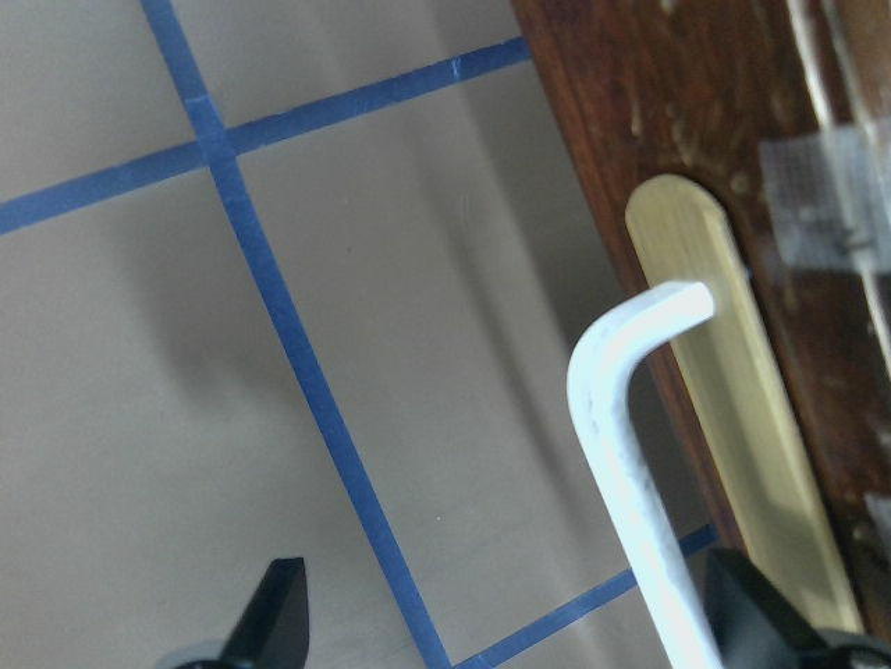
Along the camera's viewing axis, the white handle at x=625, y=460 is 0.14 m out.
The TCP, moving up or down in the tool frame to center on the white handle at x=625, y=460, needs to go 0.03 m up.
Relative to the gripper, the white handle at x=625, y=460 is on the right.
